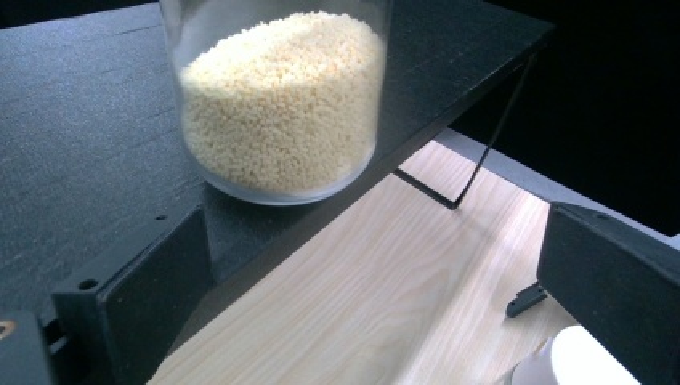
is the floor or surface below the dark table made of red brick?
no, it's a pale wood-grain surface.

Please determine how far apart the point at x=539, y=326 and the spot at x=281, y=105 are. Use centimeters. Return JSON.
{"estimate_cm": 32.9}

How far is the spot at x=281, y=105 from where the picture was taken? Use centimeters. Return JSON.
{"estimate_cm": 9.1}

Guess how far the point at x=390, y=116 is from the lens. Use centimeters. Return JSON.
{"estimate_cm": 15.4}

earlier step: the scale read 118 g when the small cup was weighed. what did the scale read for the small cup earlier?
the scale read 118 g for the small cup.

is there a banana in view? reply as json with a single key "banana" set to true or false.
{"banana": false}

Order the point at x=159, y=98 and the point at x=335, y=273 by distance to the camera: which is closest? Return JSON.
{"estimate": "point at x=159, y=98"}

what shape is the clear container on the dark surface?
a round cylinder

